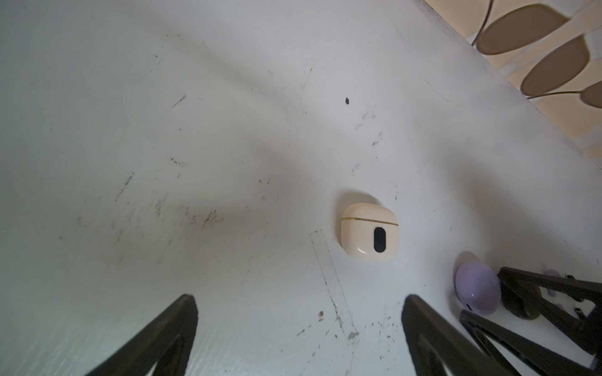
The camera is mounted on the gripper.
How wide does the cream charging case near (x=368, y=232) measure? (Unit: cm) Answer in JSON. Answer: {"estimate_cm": 5.2}
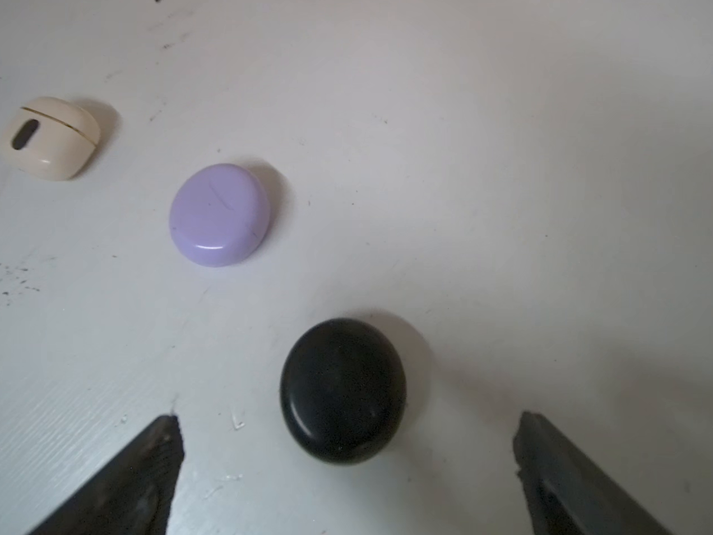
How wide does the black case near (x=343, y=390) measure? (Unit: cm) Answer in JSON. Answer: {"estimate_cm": 4.8}
